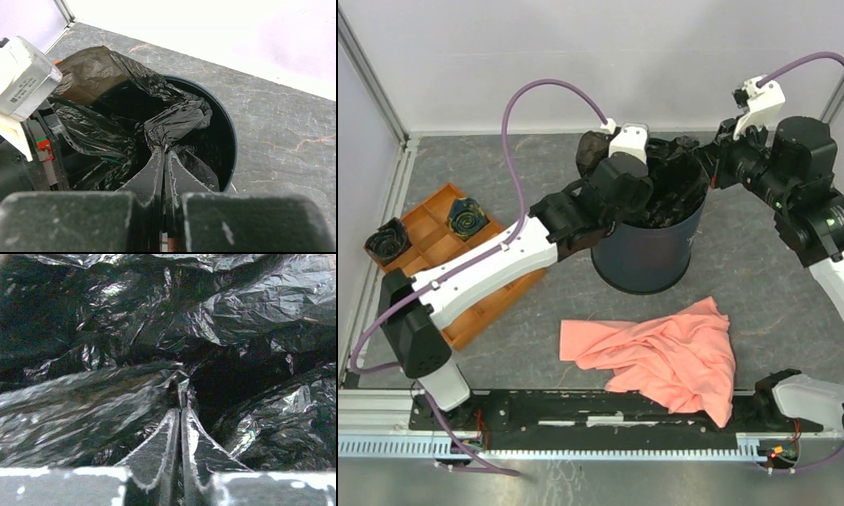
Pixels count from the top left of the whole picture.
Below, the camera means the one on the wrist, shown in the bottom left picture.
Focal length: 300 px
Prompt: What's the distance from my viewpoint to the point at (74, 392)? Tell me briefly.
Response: Looks like 143 millimeters.

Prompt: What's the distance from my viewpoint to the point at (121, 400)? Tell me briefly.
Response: Looks like 144 millimeters.

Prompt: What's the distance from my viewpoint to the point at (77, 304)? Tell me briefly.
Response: Looks like 169 millimeters.

